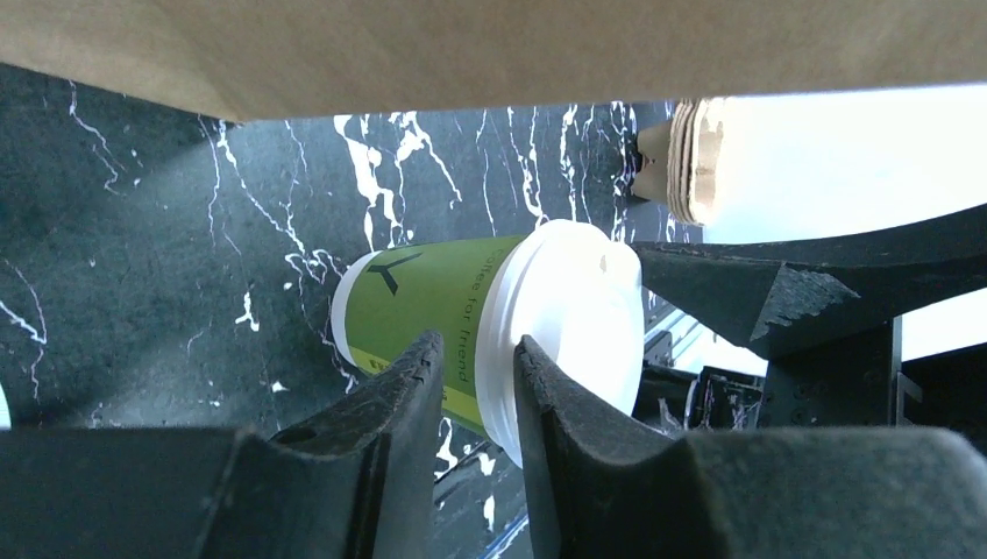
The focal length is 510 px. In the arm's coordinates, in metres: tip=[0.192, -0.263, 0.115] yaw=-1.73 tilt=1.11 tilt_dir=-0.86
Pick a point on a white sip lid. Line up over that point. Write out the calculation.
White sip lid: pixel (563, 299)
Going straight down, the gripper lands at: (476, 344)
Error right in the image ≈ 0.026 m
Error up in the image ≈ 0.011 m
Image right, in the arm's axes = (cos(yaw), sin(yaw)) = (cos(-1.73), sin(-1.73)) = (-0.159, -0.987)
Image up, in the arm's axes = (-sin(yaw), cos(yaw)) = (0.987, -0.159)
Move = error right · image right + error up · image up = 0.026 · (-0.159, -0.987) + 0.011 · (0.987, -0.159) = (0.007, -0.027) m
Target = tip + move = (0.192, -0.263) + (0.007, -0.027) = (0.199, -0.290) m
Distance to move = √(0.007² + (-0.027)²) = 0.028 m
Lined up already (within 0.02 m)? 0.028 ≥ 0.02, so no
